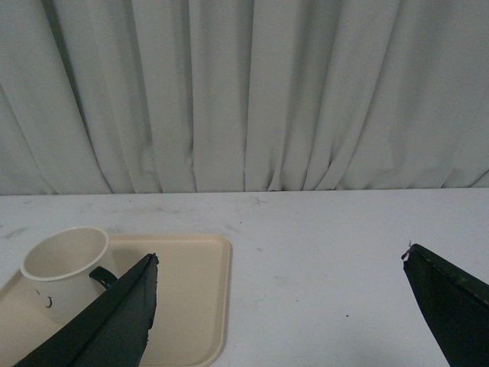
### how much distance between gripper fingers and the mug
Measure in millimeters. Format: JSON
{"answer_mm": 305}

